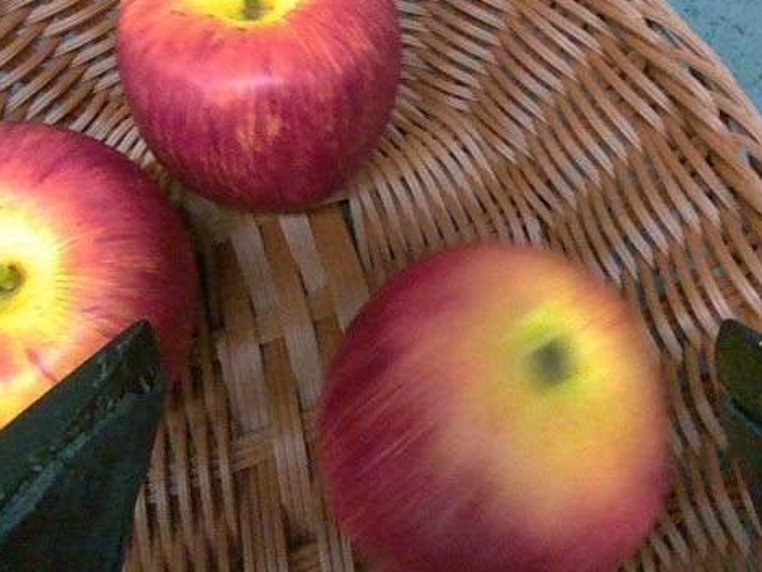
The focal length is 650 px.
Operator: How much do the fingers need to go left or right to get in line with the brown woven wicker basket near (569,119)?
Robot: 5.1 cm right, roughly.
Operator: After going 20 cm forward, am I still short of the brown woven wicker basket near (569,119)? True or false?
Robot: false
